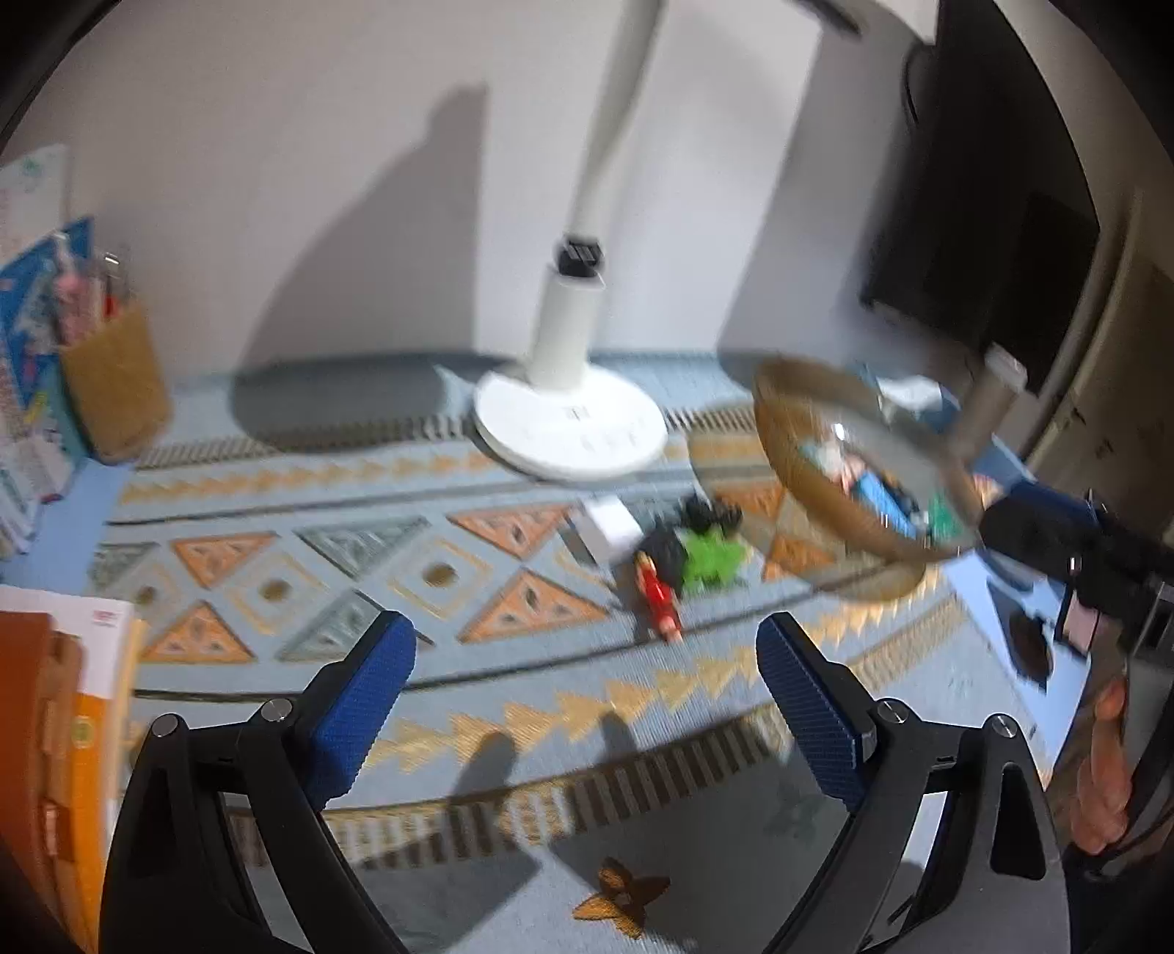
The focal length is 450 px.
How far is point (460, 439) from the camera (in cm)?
33.4
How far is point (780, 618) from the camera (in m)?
0.103
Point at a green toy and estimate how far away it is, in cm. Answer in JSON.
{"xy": [715, 558], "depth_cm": 27.4}
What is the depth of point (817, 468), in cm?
27.5
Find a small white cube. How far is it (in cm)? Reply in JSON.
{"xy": [609, 531], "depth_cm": 25.9}
